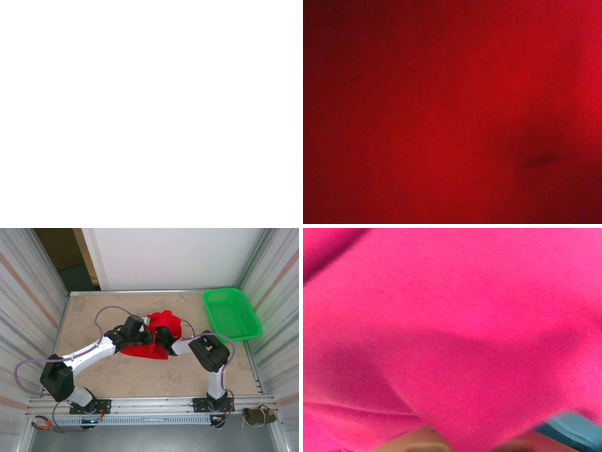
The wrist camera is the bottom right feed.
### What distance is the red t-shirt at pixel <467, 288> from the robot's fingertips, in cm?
5.2

